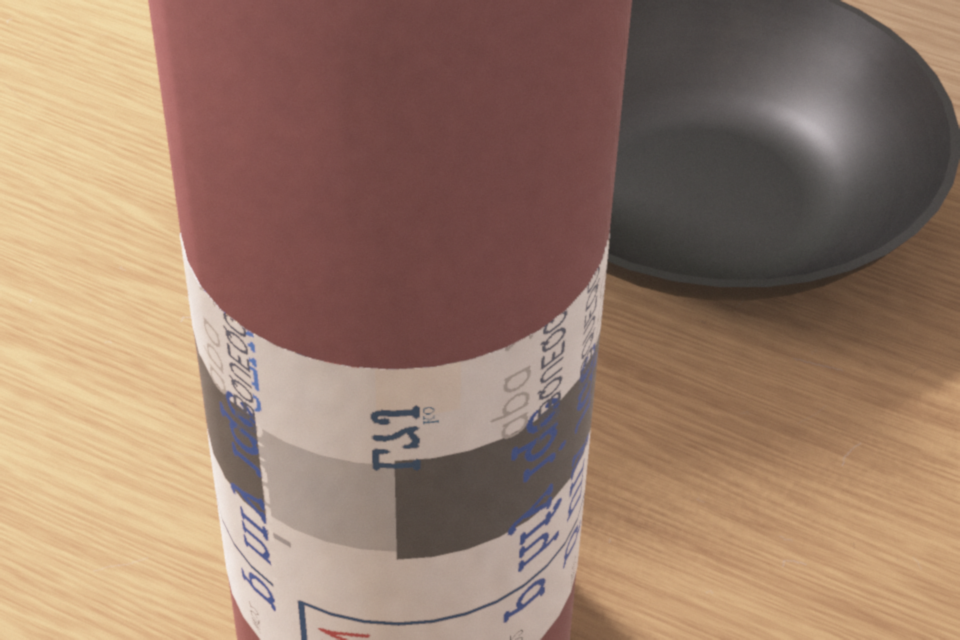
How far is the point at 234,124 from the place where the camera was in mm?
316

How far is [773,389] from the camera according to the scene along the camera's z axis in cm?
55.3

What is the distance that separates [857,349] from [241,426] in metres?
0.25

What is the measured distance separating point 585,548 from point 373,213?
0.704ft

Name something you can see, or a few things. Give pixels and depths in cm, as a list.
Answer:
- bowl (771, 147): 62.2 cm

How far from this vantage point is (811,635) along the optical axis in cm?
49.4

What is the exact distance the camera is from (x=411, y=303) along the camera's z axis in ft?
1.10

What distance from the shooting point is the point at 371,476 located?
0.37 metres

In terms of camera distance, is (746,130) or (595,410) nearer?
(595,410)

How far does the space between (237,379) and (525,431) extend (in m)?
0.06

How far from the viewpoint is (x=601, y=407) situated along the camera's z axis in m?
0.55

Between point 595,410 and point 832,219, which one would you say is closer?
point 595,410

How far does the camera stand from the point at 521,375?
0.36 m

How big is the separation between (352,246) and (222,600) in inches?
7.85

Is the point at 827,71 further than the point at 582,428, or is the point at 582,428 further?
the point at 827,71

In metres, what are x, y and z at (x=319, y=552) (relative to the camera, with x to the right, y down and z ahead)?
(-0.034, 0.050, 0.397)

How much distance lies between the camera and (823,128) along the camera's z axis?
621mm

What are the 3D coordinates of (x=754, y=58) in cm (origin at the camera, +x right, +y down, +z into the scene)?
(9.4, -9.0, 63.4)
